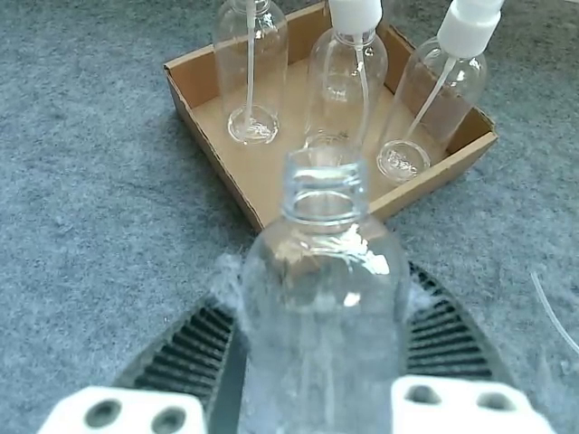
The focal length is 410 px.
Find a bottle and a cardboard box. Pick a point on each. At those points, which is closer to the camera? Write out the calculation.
Bottle: pixel (250, 31), depth ≈ 21.1 cm
Cardboard box: pixel (250, 171), depth ≈ 27.8 cm
Compare the depths: 21.1 < 27.8
Closer: bottle
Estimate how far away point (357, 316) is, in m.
0.108
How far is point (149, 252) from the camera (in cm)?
24.9
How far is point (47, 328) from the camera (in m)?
0.225
